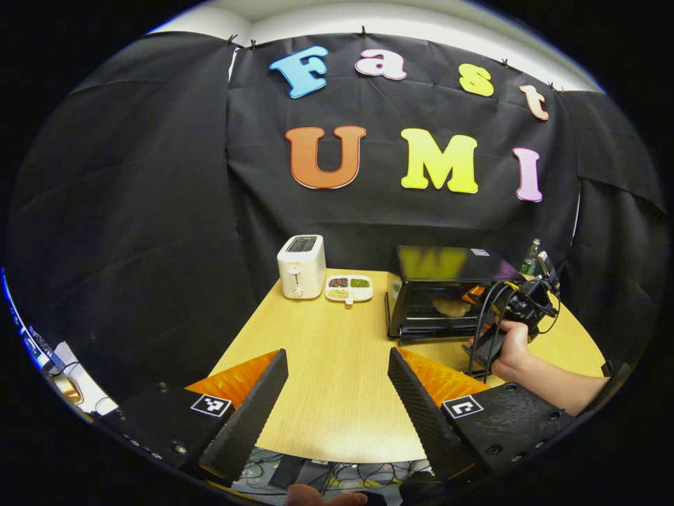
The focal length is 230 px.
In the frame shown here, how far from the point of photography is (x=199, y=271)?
0.69 m

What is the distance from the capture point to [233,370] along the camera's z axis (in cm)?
10.4

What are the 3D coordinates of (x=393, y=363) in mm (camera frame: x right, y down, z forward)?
(37, 84, 130)

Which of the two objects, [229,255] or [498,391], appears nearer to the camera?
[498,391]

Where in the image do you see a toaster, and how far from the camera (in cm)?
(301, 266), 60.0 cm

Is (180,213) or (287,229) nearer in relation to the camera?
(180,213)

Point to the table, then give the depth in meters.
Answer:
(326, 351), 0.461 meters

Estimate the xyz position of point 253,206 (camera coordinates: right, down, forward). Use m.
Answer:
(-0.332, -0.212, 0.834)

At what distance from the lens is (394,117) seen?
689mm

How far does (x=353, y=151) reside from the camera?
754 mm

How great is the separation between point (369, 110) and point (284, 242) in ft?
2.25

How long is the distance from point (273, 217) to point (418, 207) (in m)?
0.57

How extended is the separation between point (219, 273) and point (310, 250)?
406 mm

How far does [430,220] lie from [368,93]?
2.064ft

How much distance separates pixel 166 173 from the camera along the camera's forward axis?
1.628ft

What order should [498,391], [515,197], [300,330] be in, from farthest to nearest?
[515,197], [300,330], [498,391]

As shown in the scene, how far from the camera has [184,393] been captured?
0.204ft

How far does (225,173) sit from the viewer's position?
0.71 m

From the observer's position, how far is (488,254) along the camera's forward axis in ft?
1.74
